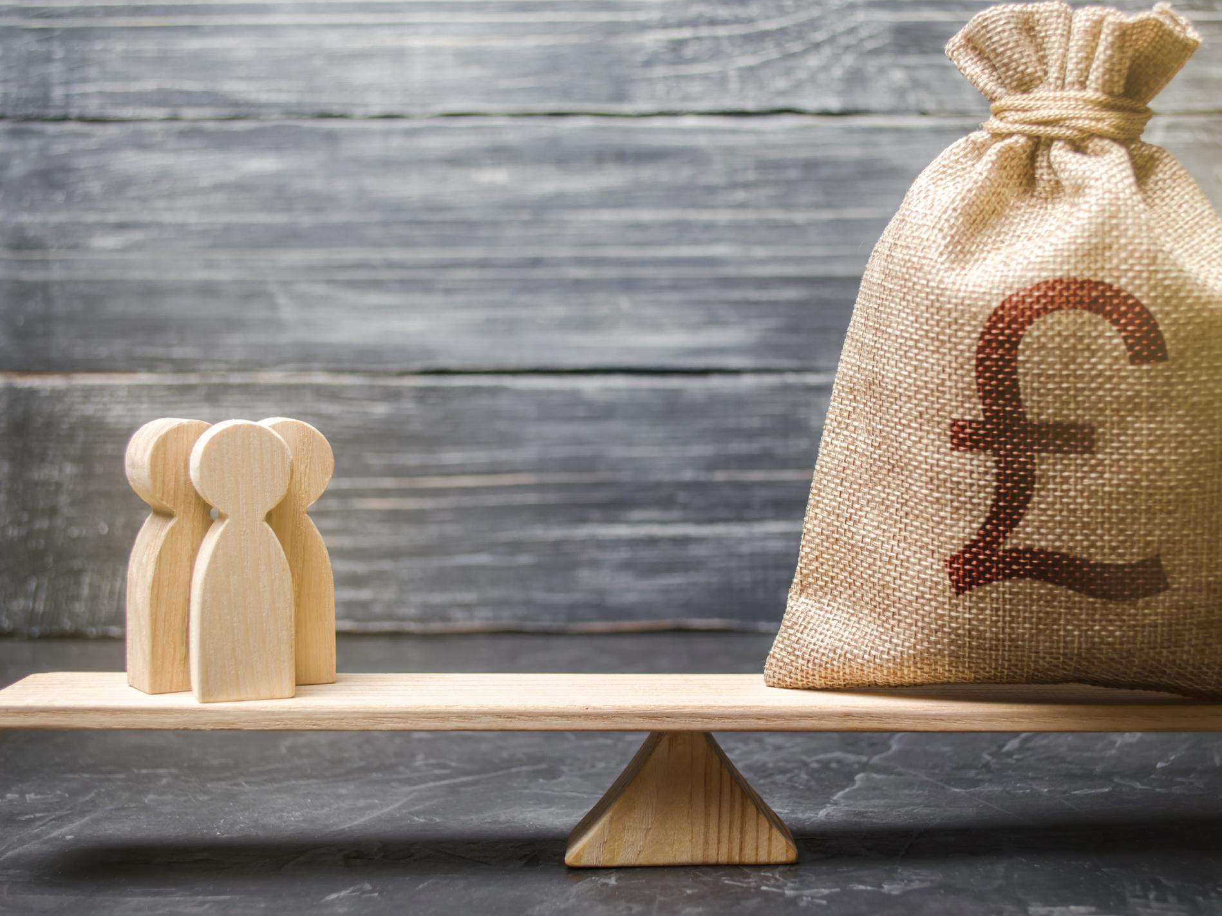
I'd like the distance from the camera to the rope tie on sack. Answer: 14.8 in
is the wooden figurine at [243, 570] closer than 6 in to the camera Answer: No
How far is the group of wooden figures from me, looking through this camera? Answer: 14.0 in
